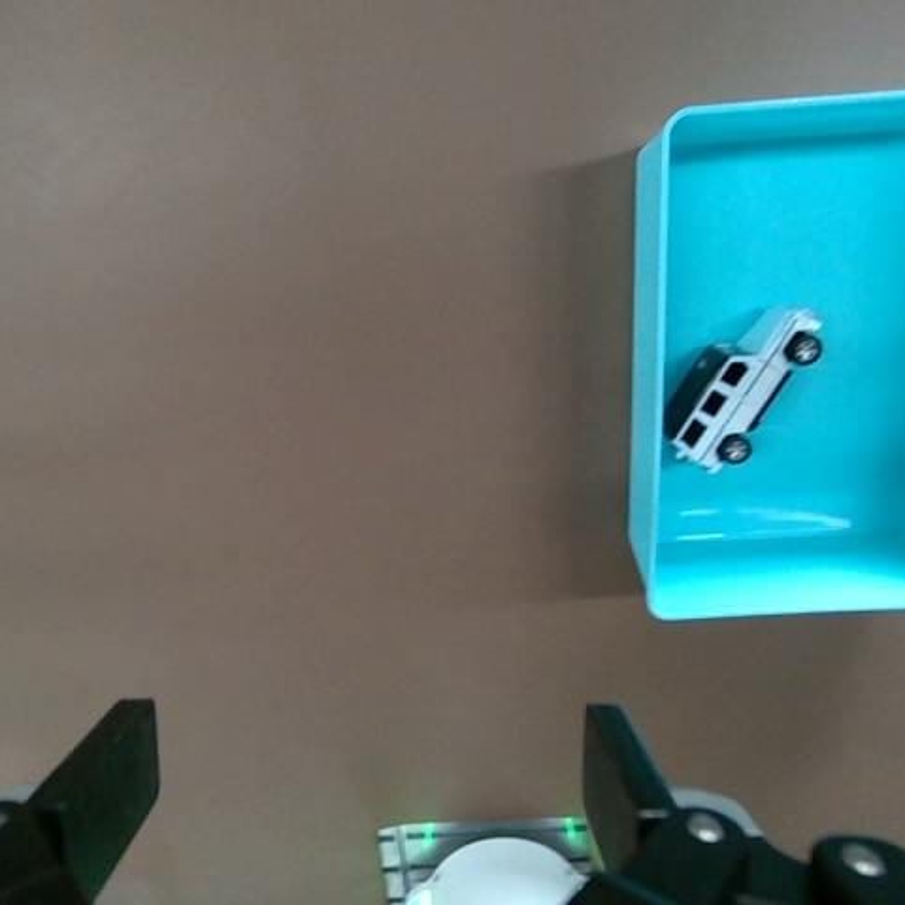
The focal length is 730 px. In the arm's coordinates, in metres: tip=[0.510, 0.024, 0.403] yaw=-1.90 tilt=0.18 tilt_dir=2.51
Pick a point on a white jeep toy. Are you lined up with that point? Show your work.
White jeep toy: at (740, 387)
Where the gripper would land: (433, 384)
Gap right in the image ≈ 0.215 m
Gap up in the image ≈ 0.005 m
Image right, in the arm's axes = (cos(yaw), sin(yaw)) = (cos(-1.90), sin(-1.90)) = (-0.323, -0.946)
Image up, in the arm's axes = (-sin(yaw), cos(yaw)) = (0.946, -0.323)
Move = gap right · image right + gap up · image up = 0.215 · (-0.323, -0.946) + 0.005 · (0.946, -0.323) = (-0.065, -0.205) m
New position = tip + move = (0.510, 0.024) + (-0.065, -0.205) = (0.445, -0.181) m
Distance to move = √((-0.065)² + (-0.205)²) = 0.215 m
Lined up (within 0.02 m)? 0.215 ≥ 0.02, so no
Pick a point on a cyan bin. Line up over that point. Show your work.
Cyan bin: at (645, 472)
Where the gripper would land: (433, 384)
Gap right in the image ≈ 0.152 m
Gap up in the image ≈ -0.054 m
Image right, in the arm's axes = (cos(yaw), sin(yaw)) = (cos(-1.90), sin(-1.90)) = (-0.323, -0.946)
Image up, in the arm's axes = (-sin(yaw), cos(yaw)) = (0.946, -0.323)
Move = gap right · image right + gap up · image up = 0.152 · (-0.323, -0.946) + (-0.054) · (0.946, -0.323) = (-0.100, -0.126) m
New position = tip + move = (0.510, 0.024) + (-0.100, -0.126) = (0.410, -0.102) m
Distance to move = √((-0.100)² + (-0.126)²) = 0.161 m
Lined up to begin with (within 0.02 m)? 0.161 ≥ 0.02, so no
